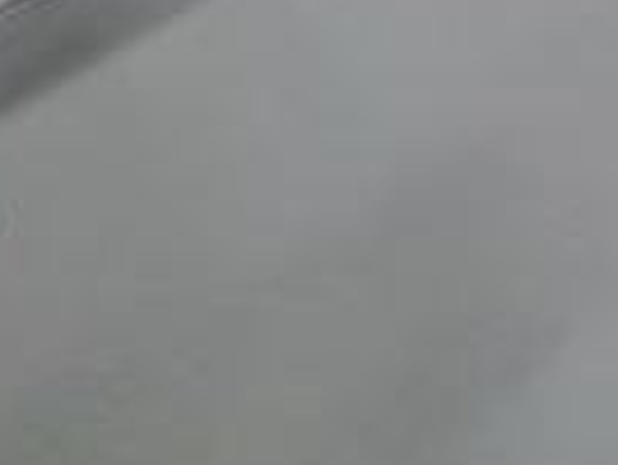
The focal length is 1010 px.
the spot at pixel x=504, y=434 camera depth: 7.0 inches.
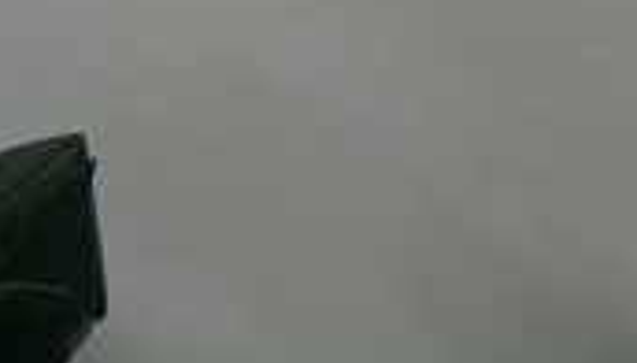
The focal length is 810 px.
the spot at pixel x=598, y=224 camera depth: 5.9 inches.
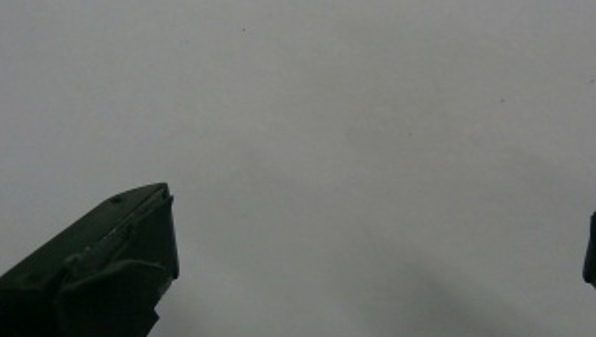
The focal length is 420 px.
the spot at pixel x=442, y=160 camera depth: 6.3 inches.
